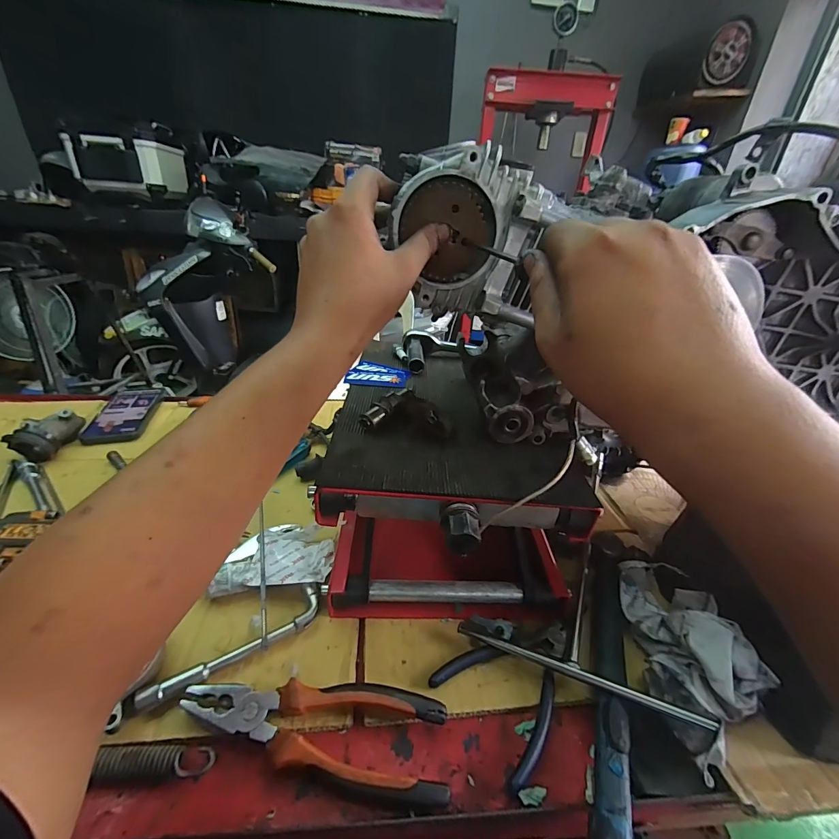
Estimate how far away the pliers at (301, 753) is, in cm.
28.4
